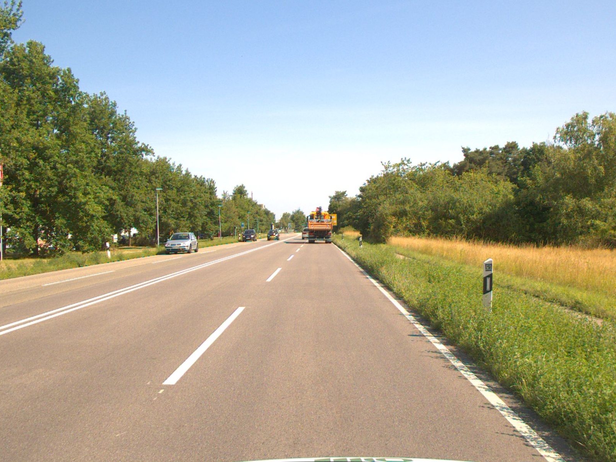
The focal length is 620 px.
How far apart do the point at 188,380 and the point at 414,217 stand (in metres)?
51.6

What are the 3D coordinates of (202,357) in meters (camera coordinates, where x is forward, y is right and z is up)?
(7.51, -1.27, -1.44)

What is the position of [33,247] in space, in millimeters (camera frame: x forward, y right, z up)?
(42486, -18431, -1042)

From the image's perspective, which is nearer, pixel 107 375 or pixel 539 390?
pixel 539 390

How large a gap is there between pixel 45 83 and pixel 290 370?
42.8 m

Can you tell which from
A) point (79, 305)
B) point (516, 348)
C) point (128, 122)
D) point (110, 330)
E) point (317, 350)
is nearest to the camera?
point (516, 348)

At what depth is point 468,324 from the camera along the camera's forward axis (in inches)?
328

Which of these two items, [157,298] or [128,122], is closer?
[157,298]

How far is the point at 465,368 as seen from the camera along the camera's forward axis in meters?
6.93

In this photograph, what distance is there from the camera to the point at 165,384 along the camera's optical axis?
6117mm

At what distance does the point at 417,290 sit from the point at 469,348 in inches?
213

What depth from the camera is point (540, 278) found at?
17487mm

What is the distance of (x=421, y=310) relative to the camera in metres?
11.3

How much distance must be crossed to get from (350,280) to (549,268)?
5.77 meters

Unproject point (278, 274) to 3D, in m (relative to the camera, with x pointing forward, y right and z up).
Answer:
(20.93, -0.97, -1.39)

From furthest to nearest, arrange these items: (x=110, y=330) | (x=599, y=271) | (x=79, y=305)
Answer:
(x=599, y=271)
(x=79, y=305)
(x=110, y=330)

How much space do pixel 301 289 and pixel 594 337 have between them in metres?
9.85

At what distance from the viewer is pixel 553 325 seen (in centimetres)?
769

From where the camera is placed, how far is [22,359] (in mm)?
7391

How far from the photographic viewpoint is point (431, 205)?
2216 inches

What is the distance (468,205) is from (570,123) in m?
10.7

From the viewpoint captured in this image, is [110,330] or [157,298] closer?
[110,330]

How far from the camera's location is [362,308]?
12170mm
